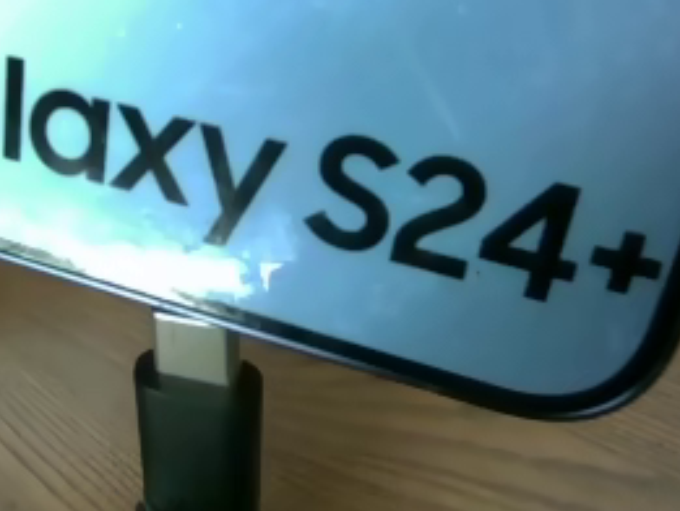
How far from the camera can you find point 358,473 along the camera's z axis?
44.9 centimetres

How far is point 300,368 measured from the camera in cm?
47.4

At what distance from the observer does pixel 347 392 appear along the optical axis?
456mm

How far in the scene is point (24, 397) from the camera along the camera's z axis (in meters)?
0.622

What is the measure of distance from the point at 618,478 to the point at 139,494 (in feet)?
1.008

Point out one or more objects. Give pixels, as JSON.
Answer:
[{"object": "charger connector", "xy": [194, 436]}]

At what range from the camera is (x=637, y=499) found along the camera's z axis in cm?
37.0

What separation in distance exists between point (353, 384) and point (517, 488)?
0.324 feet

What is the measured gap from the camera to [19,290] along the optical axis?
634 millimetres

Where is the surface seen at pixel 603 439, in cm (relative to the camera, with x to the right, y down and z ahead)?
(11.1, 7.9, 38.0)

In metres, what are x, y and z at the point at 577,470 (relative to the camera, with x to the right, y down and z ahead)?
(0.101, 0.094, 0.386)

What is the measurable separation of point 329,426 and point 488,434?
3.61 inches

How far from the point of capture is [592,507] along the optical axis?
0.380m

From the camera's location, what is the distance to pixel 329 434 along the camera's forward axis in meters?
0.462
